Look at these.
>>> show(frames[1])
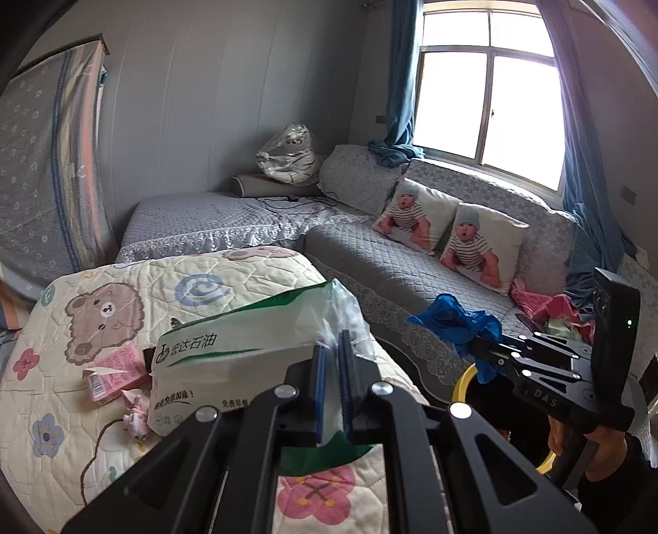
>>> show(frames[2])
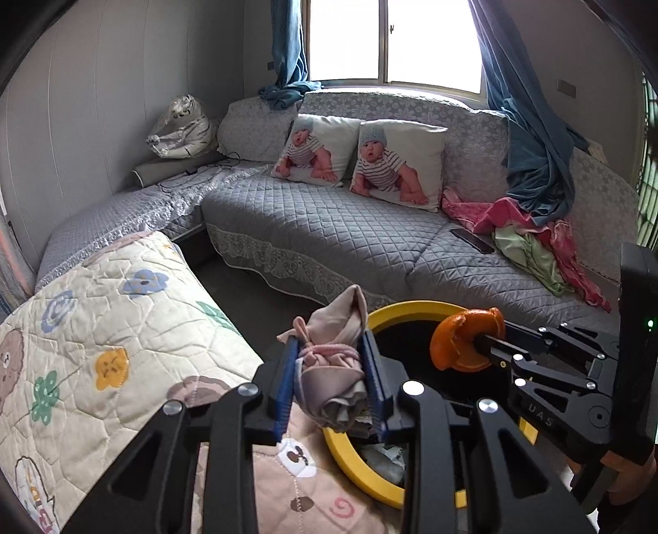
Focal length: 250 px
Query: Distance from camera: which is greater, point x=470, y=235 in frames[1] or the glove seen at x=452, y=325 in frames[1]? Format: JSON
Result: {"answer": "point x=470, y=235 in frames[1]"}
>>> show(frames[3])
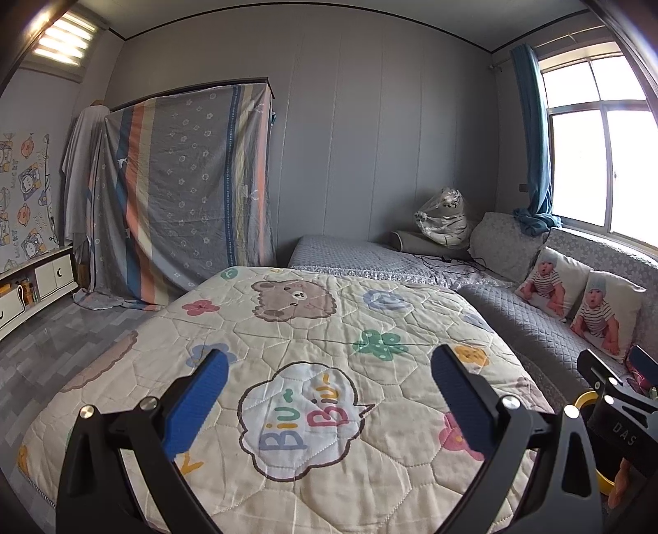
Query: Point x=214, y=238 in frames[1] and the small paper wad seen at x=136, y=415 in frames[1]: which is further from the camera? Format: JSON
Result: {"answer": "point x=214, y=238 in frames[1]"}
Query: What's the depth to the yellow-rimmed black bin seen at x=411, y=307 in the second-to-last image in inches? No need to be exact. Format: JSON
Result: {"answer_in": 13}
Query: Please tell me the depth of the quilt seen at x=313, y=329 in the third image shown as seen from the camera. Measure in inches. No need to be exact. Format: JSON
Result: {"answer_in": 18}
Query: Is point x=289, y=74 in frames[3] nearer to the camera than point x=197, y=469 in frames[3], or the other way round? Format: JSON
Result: {"answer": "point x=197, y=469 in frames[3]"}
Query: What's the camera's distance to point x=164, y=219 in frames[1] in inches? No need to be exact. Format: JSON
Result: {"answer_in": 44}
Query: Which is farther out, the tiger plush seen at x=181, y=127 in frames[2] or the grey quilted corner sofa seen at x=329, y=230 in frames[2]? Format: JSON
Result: {"answer": "tiger plush"}
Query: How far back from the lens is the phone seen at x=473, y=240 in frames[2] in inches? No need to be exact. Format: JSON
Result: {"answer_in": 28}
